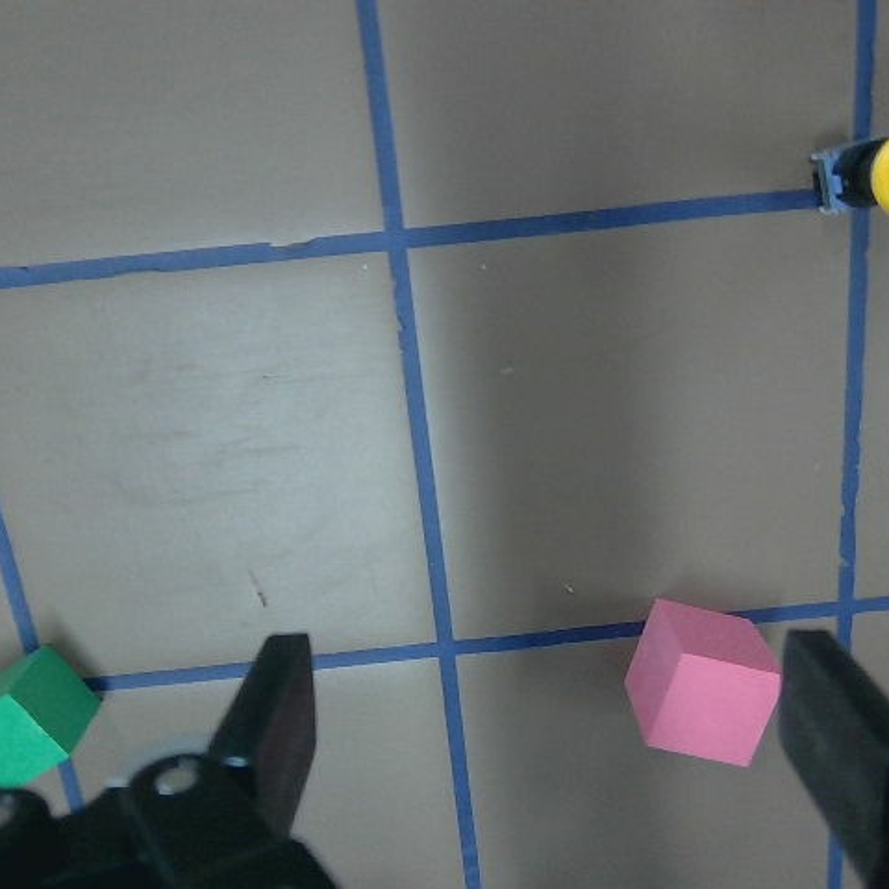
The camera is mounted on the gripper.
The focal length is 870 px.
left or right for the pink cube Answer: right
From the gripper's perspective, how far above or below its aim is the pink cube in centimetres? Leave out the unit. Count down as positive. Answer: +14.6
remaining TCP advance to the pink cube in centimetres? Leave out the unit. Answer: 27.8
